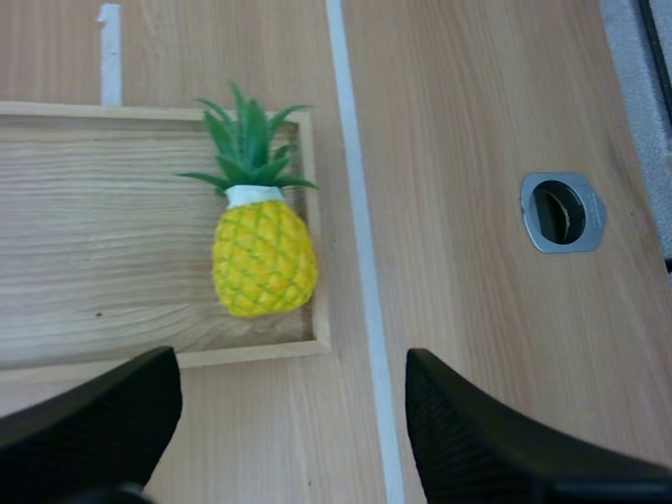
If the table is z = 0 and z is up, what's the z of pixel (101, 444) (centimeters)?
17.9 cm
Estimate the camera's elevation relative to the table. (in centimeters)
27.3 cm
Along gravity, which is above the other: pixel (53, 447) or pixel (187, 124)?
Pixel (53, 447)
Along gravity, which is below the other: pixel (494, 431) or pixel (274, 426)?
Pixel (274, 426)
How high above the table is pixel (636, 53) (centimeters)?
2.1 cm
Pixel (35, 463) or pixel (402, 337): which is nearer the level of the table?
Pixel (402, 337)
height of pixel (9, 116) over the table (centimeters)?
2.0 cm
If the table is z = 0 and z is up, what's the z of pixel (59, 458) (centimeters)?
19.0 cm
